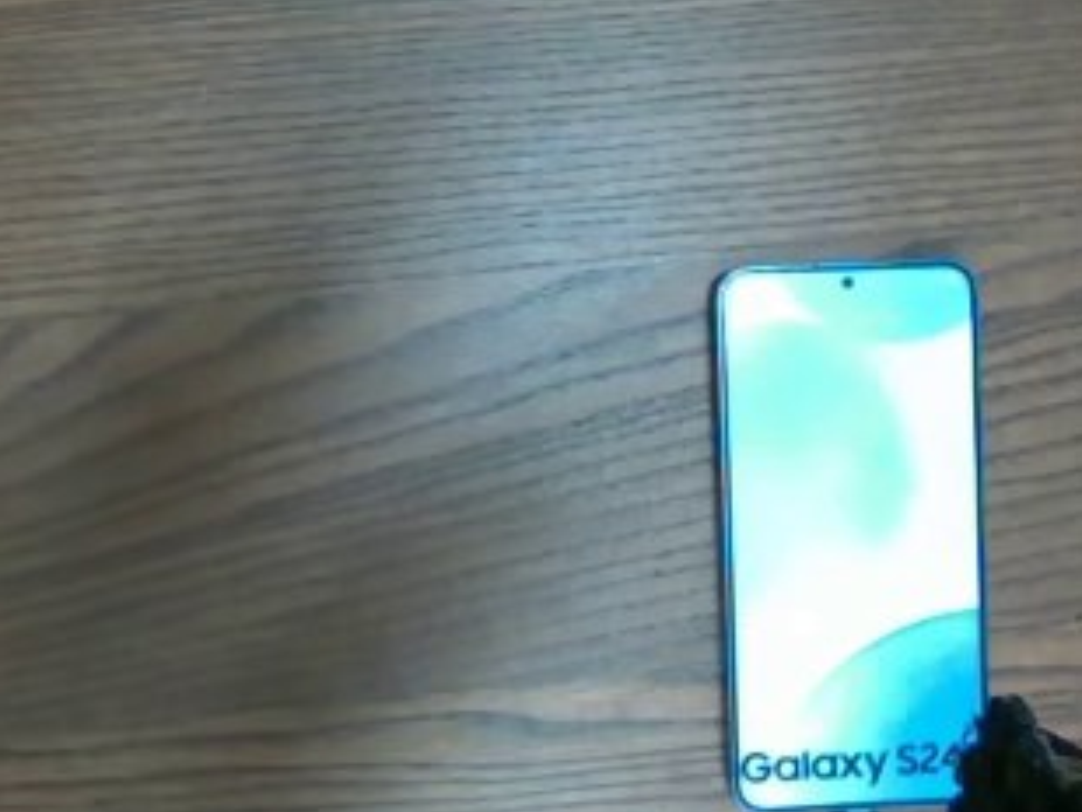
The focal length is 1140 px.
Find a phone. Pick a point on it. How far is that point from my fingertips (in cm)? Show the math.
Where the fingertips would meet: at (422, 775), depth ≈ 9.5 cm
Phone: at (845, 334), depth ≈ 32.5 cm
Forward = object depth - fingertip depth = 32.5 - 9.5 = 23.0 cm
Right of the fingertips ≈ 11.9 cm
Down from the fingertips ≈ -4.5 cm
Total distance = sqrt(forward^2 + right^2 + down^2) = sqrt(23.0^2 + 11.9^2 + (-4.5)^2) = 26.3 cm
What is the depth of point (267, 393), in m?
0.329
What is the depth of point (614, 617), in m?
0.333
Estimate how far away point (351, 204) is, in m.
0.328
